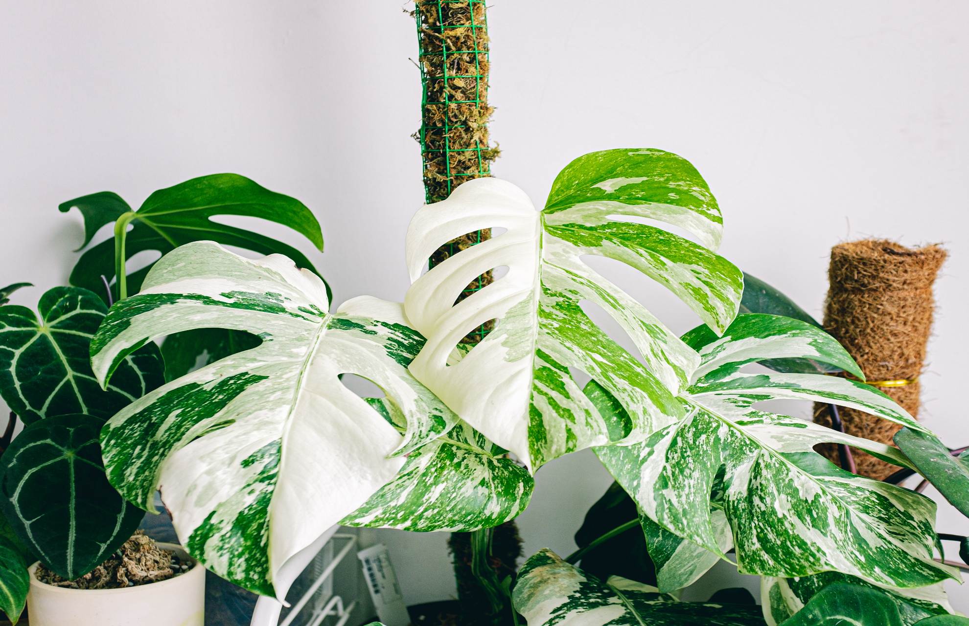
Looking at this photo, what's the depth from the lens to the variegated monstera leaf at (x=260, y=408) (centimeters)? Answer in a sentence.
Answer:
The variegated monstera leaf at (x=260, y=408) lies at roughly 53.4 centimeters from the camera.
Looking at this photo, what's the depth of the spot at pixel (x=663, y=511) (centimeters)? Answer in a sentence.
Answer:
The spot at pixel (x=663, y=511) lies at roughly 58.9 centimeters from the camera.
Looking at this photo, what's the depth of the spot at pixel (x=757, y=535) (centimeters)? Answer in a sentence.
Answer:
The spot at pixel (x=757, y=535) lies at roughly 60.3 centimeters from the camera.
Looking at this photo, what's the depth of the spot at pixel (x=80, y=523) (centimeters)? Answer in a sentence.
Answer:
The spot at pixel (x=80, y=523) lies at roughly 66.2 centimeters from the camera.
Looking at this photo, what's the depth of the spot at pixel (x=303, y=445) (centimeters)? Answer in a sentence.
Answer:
The spot at pixel (x=303, y=445) lies at roughly 51.2 centimeters from the camera.
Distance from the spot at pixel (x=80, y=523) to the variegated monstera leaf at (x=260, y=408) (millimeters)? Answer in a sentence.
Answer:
The vector from the variegated monstera leaf at (x=260, y=408) to the spot at pixel (x=80, y=523) has a length of 262 millimeters.
